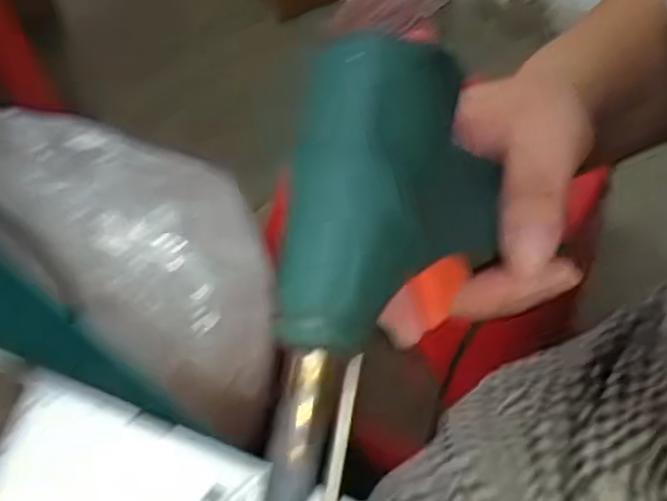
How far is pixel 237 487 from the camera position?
0.243m

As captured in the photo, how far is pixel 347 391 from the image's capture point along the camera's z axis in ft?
0.650

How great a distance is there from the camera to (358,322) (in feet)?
0.616

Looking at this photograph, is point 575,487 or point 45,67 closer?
point 575,487

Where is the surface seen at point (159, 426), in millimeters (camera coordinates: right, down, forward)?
(-63, 63, 259)

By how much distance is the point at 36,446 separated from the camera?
0.240 meters

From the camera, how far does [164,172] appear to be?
0.580 meters

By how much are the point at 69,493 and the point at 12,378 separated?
47mm

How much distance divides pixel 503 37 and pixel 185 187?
102.8 cm

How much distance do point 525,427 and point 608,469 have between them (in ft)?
0.240

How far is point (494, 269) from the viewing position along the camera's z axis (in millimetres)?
252

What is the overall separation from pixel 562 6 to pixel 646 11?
1174mm

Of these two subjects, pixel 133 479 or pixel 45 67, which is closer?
pixel 133 479

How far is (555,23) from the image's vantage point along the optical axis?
4.743 feet

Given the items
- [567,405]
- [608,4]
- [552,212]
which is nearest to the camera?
[552,212]

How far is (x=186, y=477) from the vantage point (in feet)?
0.797

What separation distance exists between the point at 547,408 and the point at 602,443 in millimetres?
55

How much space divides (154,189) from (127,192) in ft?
0.074

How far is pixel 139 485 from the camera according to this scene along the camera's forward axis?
9.44 inches

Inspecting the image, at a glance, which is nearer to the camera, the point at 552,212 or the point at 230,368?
the point at 552,212

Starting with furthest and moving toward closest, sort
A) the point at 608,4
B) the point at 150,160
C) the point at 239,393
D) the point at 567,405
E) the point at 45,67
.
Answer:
the point at 45,67 → the point at 150,160 → the point at 239,393 → the point at 567,405 → the point at 608,4

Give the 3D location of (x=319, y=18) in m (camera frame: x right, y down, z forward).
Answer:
(-0.029, -0.484, 1.520)

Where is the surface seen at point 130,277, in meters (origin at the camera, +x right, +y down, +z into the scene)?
(-0.153, 0.020, 0.543)
